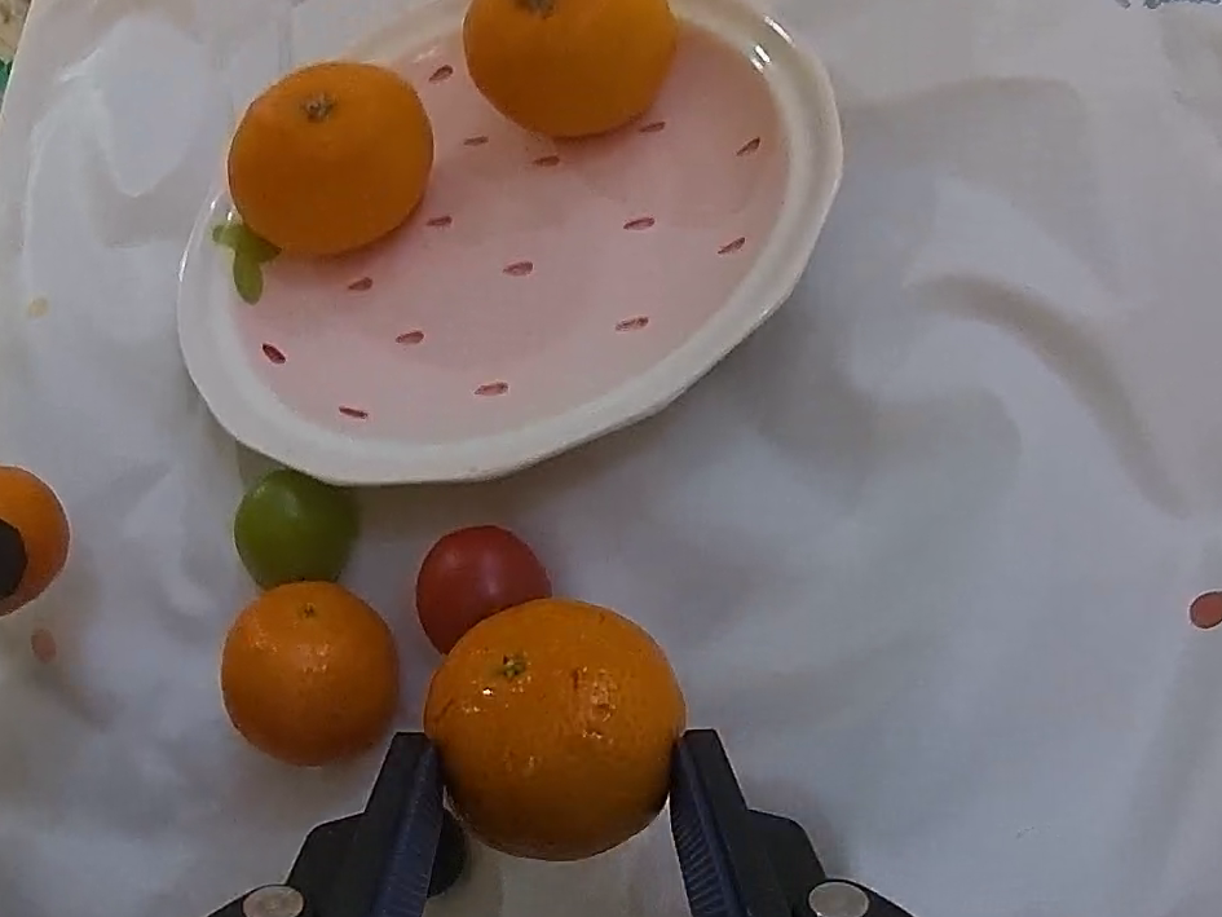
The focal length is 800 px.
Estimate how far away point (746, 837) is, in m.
0.09
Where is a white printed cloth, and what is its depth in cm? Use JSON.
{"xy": [1168, 415], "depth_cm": 14.1}
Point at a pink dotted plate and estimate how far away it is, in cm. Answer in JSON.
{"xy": [793, 184], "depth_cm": 17.5}
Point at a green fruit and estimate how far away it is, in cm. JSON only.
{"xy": [292, 527], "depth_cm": 18.8}
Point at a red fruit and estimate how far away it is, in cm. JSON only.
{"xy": [479, 580], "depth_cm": 16.9}
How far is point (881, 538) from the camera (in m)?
0.16
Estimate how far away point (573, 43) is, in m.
0.18
